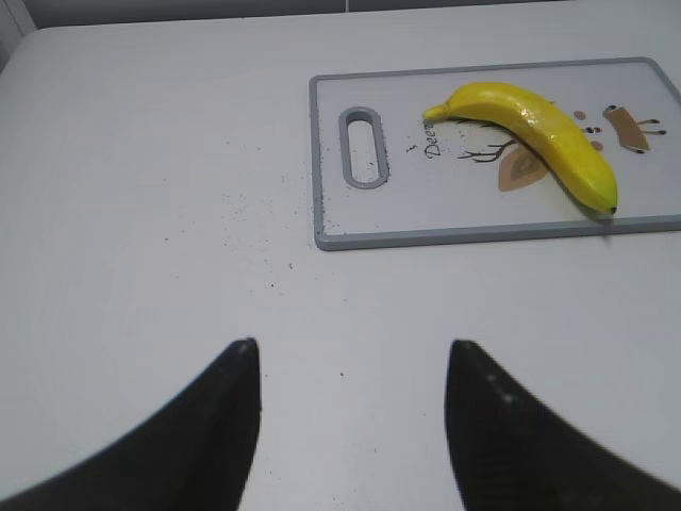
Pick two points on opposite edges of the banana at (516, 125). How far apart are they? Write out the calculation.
Physical size ≈ 16.3 cm
Edge pixels: (455, 93), (615, 178)
Apparent size = √((615 − 455)² + (178 − 93)²) = 181 px
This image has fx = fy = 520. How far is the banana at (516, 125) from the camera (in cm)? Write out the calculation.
Distance from the camera = focal length × physical size / apparent size = 520 × 16.3 / 181 = 46.8 cm
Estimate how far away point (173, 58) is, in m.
0.610
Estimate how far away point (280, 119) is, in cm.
52.8
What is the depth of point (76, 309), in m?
0.396
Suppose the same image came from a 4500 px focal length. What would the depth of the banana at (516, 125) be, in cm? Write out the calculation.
Distance from the camera = focal length × physical size / apparent size = 4500 × 16.3 / 181 = 405.2 cm
